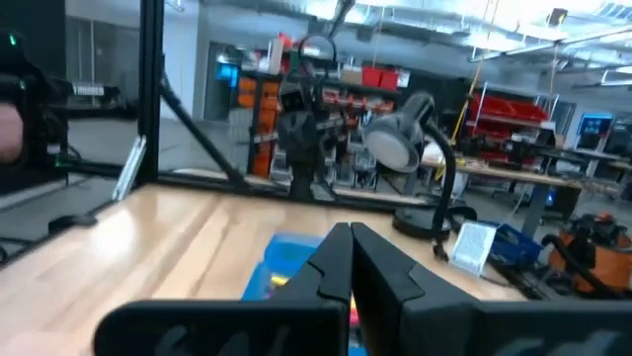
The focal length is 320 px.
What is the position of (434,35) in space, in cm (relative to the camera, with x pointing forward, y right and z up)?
(433.5, 159.6, 195.9)

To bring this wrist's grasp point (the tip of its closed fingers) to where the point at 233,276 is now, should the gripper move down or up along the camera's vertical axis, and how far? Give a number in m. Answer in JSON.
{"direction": "down", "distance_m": 0.114}

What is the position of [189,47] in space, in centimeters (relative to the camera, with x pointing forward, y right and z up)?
(466.2, -188.5, 191.8)

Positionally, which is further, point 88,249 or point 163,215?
point 163,215

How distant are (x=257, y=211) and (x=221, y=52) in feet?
15.175

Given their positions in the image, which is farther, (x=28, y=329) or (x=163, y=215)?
(x=163, y=215)

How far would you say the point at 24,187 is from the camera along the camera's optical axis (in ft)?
7.360

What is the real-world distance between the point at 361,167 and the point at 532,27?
3668 mm

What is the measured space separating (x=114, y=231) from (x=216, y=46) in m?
4.761

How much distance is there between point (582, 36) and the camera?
4018mm

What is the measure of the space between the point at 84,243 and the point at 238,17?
4.845 meters

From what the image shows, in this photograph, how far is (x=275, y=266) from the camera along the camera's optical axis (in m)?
0.422

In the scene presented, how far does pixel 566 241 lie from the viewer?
2092 millimetres

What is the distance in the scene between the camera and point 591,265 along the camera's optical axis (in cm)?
200.6

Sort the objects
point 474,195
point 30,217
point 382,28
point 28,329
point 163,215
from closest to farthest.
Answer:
point 28,329, point 163,215, point 30,217, point 474,195, point 382,28

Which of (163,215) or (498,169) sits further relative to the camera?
(498,169)

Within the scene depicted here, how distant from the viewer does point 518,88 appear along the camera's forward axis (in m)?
4.371

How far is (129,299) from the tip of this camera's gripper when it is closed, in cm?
35.3

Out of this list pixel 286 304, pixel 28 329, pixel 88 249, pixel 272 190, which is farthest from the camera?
pixel 272 190

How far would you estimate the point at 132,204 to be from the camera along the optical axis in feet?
1.983

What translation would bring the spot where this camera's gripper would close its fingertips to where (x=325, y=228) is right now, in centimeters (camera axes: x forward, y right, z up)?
(52.2, 0.5, -8.1)

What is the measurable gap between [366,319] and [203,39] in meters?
5.269

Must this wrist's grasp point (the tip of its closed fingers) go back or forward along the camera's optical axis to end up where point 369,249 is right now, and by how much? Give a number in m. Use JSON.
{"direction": "back", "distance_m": 0.027}

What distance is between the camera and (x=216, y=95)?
482.7 centimetres

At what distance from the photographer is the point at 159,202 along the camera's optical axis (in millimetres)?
635

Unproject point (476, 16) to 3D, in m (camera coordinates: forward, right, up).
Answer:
(4.119, 2.075, 2.112)

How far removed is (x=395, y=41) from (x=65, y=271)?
465.0cm
